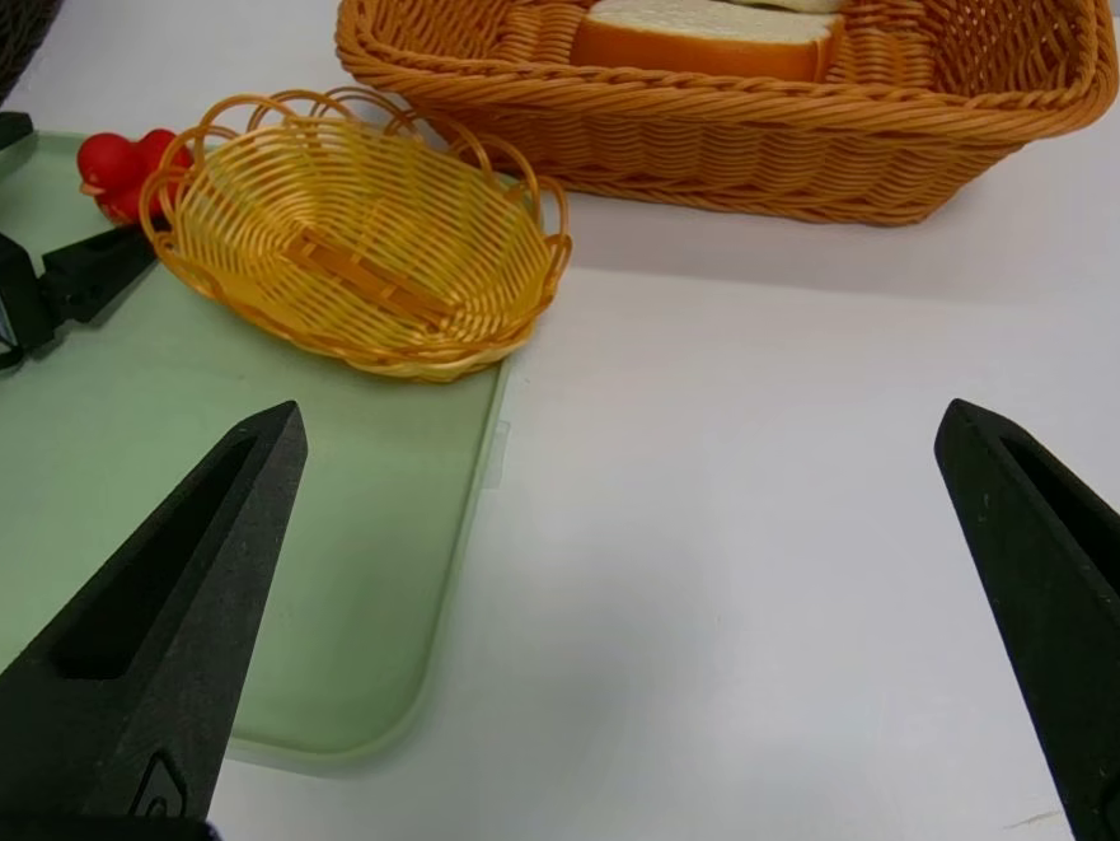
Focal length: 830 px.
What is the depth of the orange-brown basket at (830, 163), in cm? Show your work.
Real size ≈ 25.2 cm
Edge pixels: (423, 112), (1104, 112)
Size in the image = 1104 - 423 = 681 px
Distance from the camera = focal length · real size / size in the image = 830 · 25.2 / 681 = 30.7 cm
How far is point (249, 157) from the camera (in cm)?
36.8
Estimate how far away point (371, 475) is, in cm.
33.1
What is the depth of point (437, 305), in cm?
35.1
